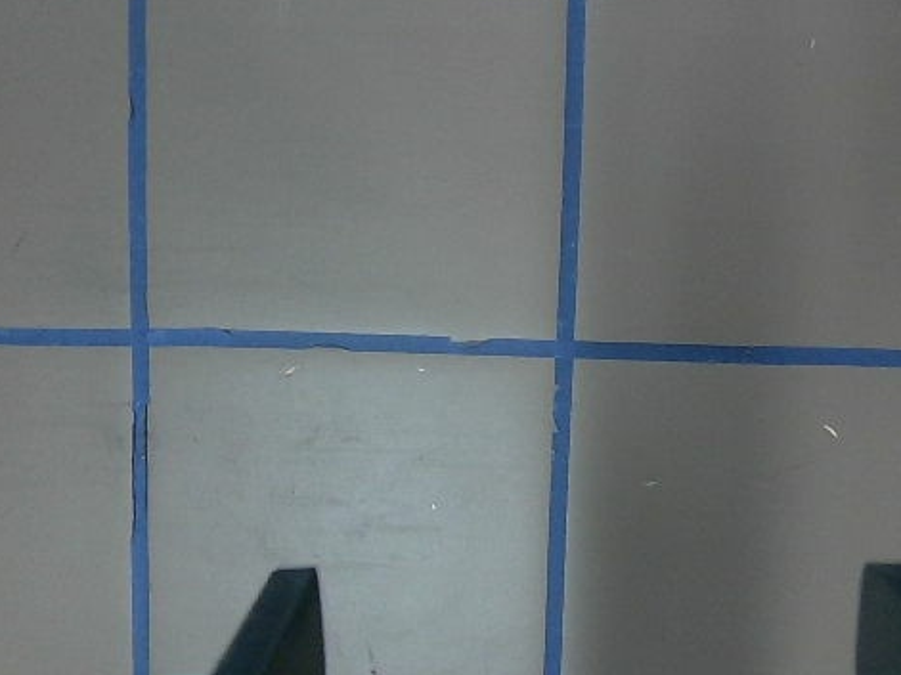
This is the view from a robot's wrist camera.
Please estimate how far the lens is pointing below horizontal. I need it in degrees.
82
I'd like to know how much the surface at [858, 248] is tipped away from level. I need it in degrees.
0
